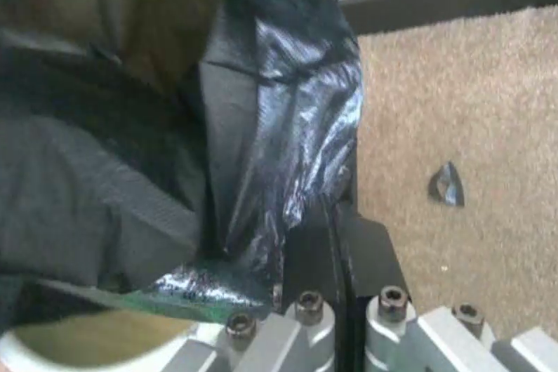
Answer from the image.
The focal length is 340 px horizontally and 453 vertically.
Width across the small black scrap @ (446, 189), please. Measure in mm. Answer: 39 mm
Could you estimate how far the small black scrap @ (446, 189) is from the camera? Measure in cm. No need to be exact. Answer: 43 cm
